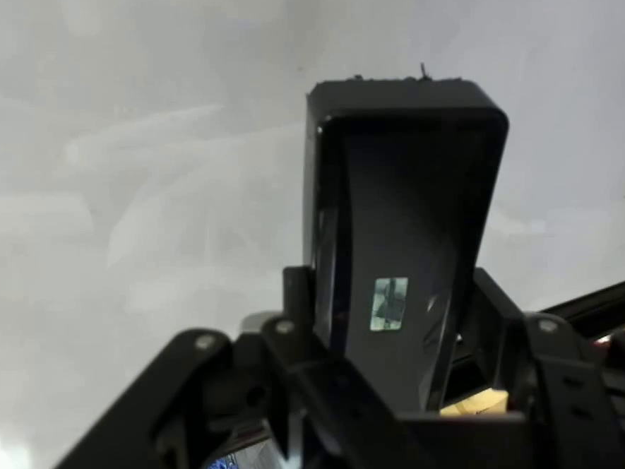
Q1. Pixel <344, 143>: more than 20 cm from the lens or not?
A1. No

Q2. Determine whether pixel <451, 448> or the black block-shaped eraser at <410, 191> is closer to the camera.
A2. Pixel <451, 448> is in front.

Q3. what is distance of pixel <99, 323> to the camera
A3. Around 23.5 cm.

Q4. When you look at this picture and think about how far things are from the camera, which would you say is nearer, pixel <440, 438> or pixel <270, 129>?
A4. Closer: pixel <440, 438>

Q5. depth of pixel <556, 374>
A5. Estimated at 10.0 cm.

Q6. camera to pixel <150, 41> distance pls
A6. About 20.1 cm.

Q7. If you stretched a string from pixel <150, 41> straight to the black block-shaped eraser at <410, 191>, how long would it be?
A7. Straight line: 12.9 cm.

